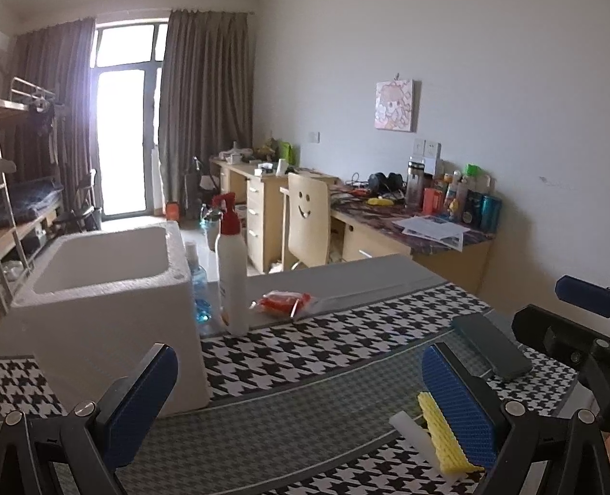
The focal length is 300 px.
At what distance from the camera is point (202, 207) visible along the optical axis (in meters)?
2.879

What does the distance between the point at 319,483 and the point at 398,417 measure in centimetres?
11.1

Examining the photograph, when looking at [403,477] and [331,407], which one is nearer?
[403,477]

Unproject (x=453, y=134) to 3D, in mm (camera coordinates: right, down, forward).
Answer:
(688, -530, 1183)

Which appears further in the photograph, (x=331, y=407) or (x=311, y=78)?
(x=311, y=78)

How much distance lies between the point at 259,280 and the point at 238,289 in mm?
183

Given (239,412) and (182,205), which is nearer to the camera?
(239,412)

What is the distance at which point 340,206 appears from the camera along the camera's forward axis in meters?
1.191

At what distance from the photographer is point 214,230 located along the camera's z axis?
2.502 m

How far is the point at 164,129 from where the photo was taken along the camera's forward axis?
10.081ft

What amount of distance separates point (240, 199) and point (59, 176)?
2226 mm

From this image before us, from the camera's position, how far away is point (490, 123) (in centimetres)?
99.5

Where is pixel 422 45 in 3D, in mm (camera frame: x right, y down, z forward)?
(613, -1049, 1185)

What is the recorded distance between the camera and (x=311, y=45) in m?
2.076

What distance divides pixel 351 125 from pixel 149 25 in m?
3.096

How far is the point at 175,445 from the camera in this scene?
0.726ft

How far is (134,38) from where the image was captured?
8.345 feet

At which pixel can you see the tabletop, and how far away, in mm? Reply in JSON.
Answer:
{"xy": [296, 410], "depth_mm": 286}
